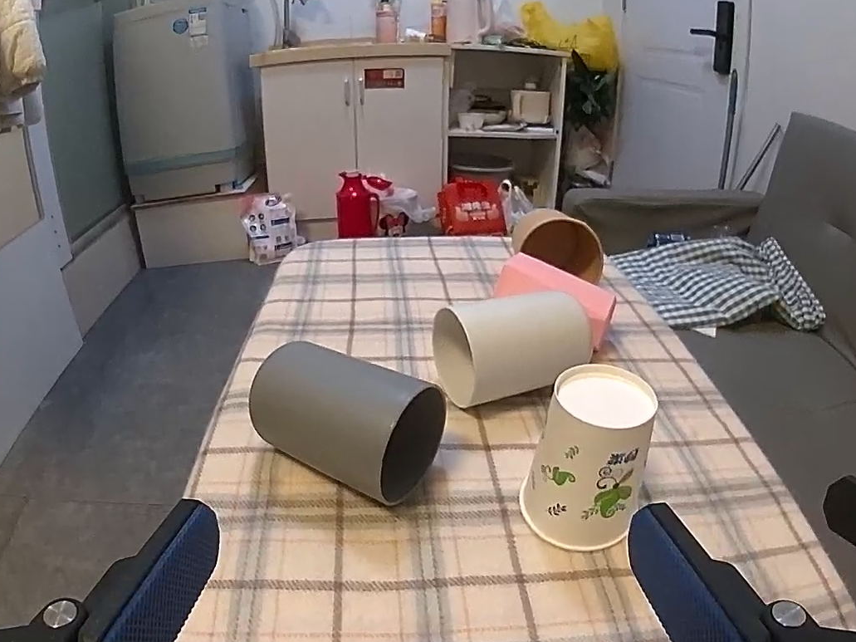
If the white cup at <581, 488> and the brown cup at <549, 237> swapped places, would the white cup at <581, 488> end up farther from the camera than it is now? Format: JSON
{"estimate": "yes"}
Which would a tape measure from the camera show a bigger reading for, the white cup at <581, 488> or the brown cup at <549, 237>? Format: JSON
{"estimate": "the brown cup"}
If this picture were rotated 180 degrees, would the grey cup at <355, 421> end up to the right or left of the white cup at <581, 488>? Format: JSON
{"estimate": "right"}
